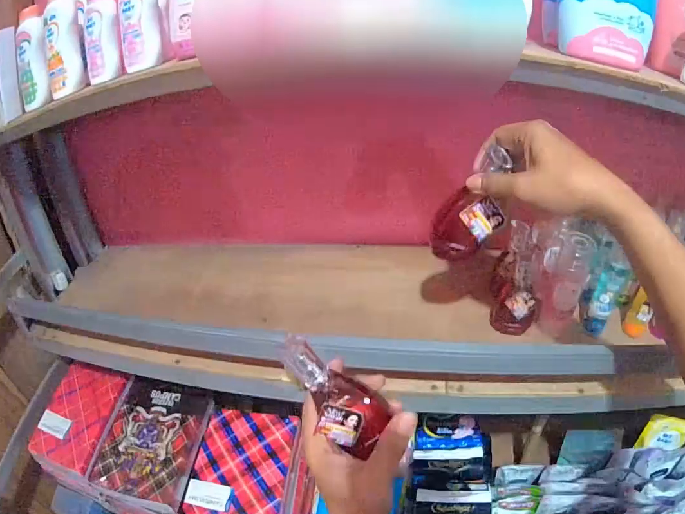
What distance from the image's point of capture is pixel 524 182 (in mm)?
281

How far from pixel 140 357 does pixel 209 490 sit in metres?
0.246

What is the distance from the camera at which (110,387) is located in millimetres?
667

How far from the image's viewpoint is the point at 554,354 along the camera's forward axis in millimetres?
352

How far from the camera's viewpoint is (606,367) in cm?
33.7

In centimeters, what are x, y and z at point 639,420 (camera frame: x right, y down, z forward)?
(58.4, 33.1, 57.7)

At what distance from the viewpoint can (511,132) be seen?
0.314 m

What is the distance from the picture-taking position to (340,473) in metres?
0.276

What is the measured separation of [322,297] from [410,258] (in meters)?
0.153

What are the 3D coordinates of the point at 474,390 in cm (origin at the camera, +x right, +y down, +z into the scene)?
(14.7, 15.2, 41.3)

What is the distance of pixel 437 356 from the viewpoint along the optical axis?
381 millimetres

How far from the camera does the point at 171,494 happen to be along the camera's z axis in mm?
494

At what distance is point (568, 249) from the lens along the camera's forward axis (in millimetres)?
412

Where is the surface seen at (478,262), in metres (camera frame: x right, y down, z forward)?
(0.216, 0.008, 0.602)
